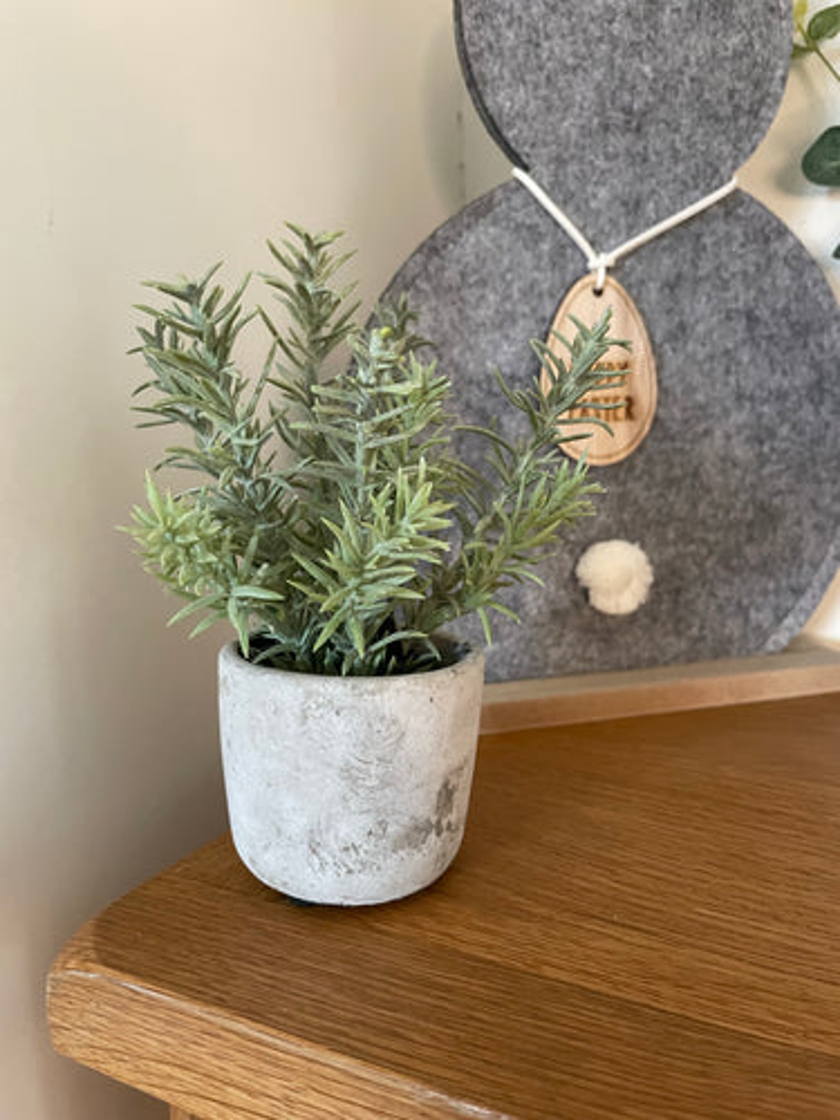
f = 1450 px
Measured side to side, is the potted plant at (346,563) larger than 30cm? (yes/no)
no
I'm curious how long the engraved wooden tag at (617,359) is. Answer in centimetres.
about 8.4cm
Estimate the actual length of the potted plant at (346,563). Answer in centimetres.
about 22.6cm
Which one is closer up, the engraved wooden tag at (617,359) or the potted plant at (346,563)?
the potted plant
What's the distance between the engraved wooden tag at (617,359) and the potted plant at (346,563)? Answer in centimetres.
about 23.5cm
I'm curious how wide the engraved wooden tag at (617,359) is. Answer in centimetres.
about 5.1cm
